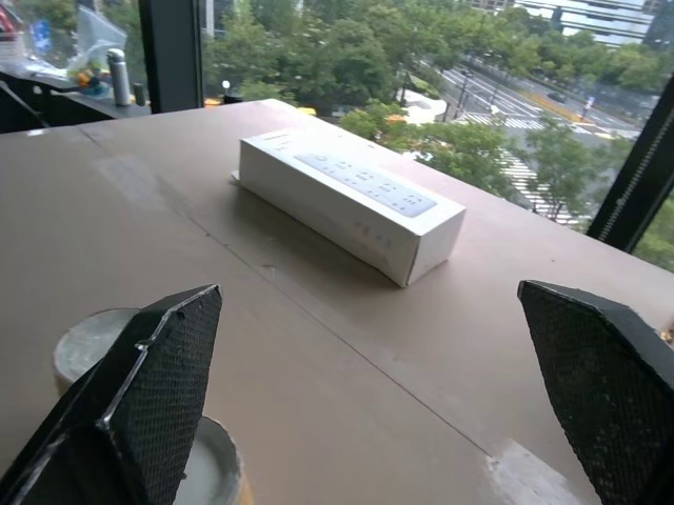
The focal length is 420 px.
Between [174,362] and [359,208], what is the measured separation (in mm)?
337

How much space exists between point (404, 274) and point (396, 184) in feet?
0.34

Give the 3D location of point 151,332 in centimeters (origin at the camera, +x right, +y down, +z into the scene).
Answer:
(-3.1, 1.3, 7.0)

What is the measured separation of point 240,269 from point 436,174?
35.1cm

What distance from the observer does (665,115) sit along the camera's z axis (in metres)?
0.57

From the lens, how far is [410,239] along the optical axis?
1.214 ft

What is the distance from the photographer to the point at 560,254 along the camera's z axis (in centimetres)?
45.0

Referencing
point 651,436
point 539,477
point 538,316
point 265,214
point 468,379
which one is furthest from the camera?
point 265,214

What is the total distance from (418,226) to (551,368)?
291 millimetres

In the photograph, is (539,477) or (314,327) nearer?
(539,477)

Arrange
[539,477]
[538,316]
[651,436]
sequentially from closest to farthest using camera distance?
[651,436] < [538,316] < [539,477]

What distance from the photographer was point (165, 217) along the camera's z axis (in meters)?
0.45

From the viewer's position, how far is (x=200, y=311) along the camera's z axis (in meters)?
0.09

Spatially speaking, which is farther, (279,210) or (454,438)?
(279,210)

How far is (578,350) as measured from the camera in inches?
3.03

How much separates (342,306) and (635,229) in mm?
561

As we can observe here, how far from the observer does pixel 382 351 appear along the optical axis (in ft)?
1.05

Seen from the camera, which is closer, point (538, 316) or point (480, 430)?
point (538, 316)

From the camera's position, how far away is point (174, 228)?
16.87 inches

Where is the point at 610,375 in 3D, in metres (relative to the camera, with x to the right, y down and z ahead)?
(0.047, 0.020, 0.068)

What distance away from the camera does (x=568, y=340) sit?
0.08 metres

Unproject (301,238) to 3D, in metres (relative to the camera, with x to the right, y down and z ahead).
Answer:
(-0.031, -0.017, 0.435)

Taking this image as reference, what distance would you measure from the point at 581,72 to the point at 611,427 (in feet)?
3.58
